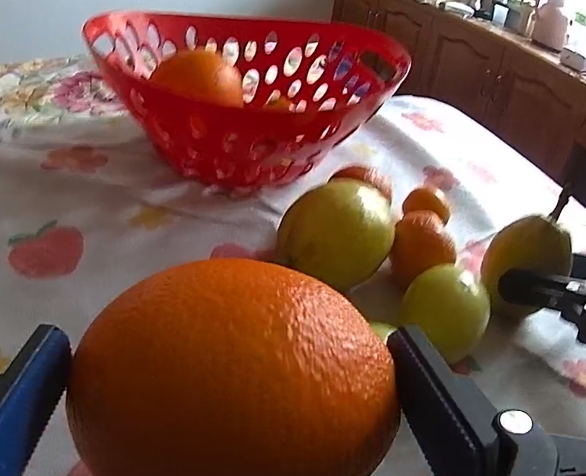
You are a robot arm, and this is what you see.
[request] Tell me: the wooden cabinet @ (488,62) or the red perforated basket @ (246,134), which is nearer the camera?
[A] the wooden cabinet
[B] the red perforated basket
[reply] B
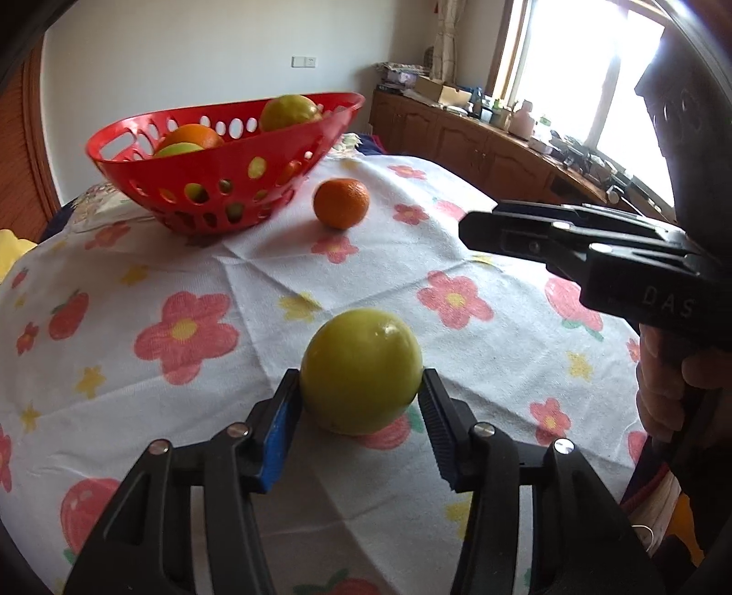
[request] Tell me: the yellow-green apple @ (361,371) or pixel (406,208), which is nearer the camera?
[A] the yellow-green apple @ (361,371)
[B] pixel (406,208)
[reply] A
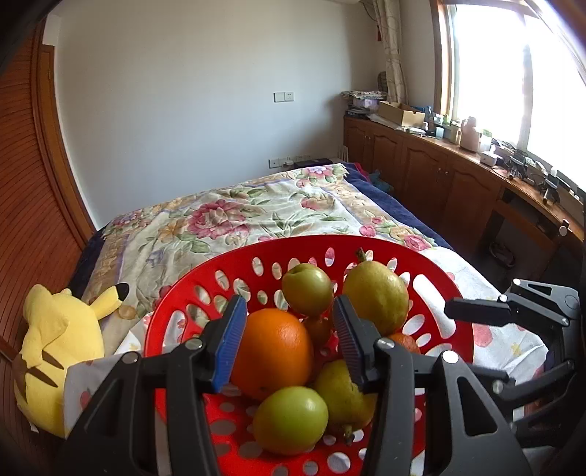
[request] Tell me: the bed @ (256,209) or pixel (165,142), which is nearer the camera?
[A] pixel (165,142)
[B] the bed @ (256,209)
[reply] B
